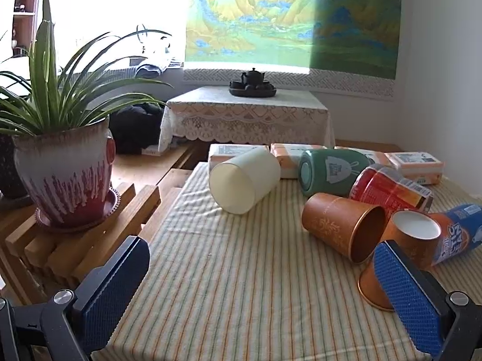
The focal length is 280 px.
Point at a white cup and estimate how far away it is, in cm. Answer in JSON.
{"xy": [244, 178], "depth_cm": 35.4}
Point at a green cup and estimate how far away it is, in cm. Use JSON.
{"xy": [323, 170], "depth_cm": 40.1}
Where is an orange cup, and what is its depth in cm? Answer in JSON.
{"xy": [348, 224], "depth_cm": 27.2}
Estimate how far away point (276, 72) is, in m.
1.74
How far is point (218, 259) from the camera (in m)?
0.29
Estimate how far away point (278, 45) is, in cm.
168.0
